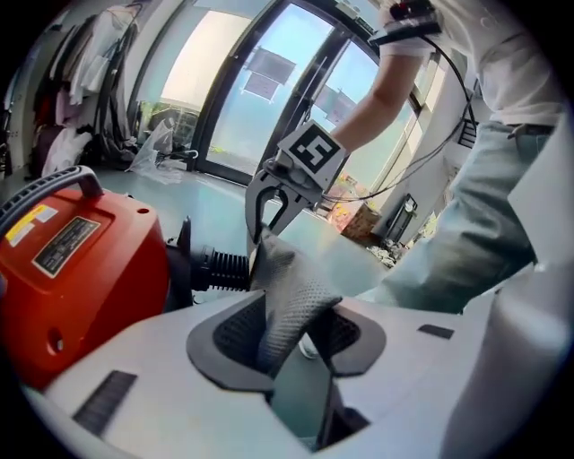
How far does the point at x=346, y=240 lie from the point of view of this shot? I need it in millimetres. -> It's about 1642 millimetres away.
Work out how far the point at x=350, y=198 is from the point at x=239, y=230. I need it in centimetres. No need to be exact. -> Estimated: 153 centimetres.
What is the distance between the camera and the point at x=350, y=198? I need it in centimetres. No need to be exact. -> 173 centimetres, roughly.
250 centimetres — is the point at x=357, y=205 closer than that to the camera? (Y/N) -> Y.
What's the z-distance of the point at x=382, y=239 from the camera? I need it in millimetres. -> Looks like 2290 millimetres.
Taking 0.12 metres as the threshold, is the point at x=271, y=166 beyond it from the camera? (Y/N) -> Y.
